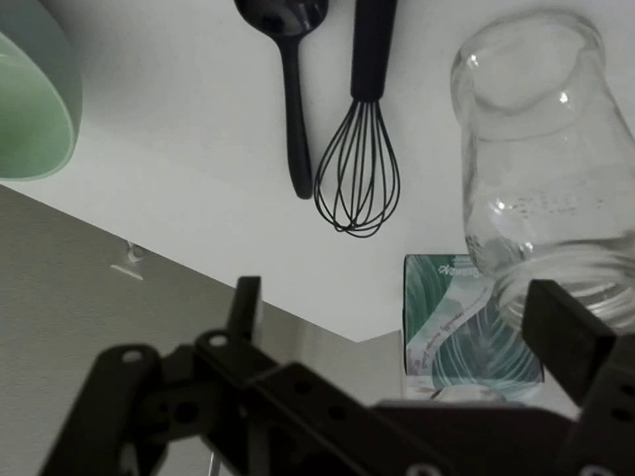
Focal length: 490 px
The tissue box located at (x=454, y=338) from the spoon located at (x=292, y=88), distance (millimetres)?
278 mm
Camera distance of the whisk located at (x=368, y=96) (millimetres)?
317 mm
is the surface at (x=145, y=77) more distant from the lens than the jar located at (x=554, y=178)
yes
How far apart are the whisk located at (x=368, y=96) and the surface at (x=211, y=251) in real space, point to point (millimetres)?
285 mm
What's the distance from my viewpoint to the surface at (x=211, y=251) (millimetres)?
535 mm
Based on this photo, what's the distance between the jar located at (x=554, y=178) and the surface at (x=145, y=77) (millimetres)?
277 mm
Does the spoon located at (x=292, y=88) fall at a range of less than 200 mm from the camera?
no
